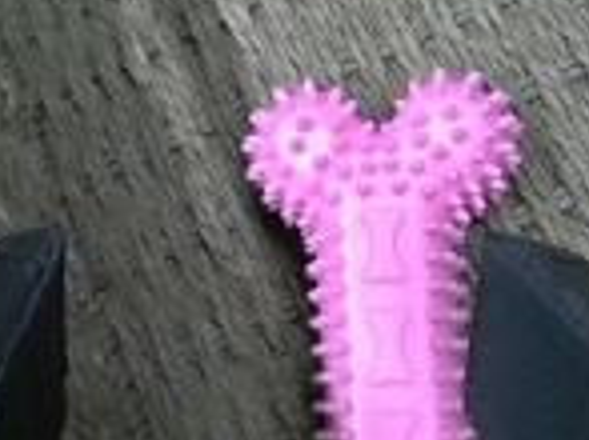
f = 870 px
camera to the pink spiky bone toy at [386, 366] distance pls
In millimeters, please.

175 mm.

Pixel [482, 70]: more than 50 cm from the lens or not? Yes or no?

No.

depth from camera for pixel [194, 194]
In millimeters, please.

Looks like 215 mm.

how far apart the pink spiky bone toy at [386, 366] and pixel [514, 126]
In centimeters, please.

Estimated: 5.7 cm.

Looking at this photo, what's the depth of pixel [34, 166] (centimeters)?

Estimated at 21.0 cm.

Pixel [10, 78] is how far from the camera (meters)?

Somewhere near 0.218 m.

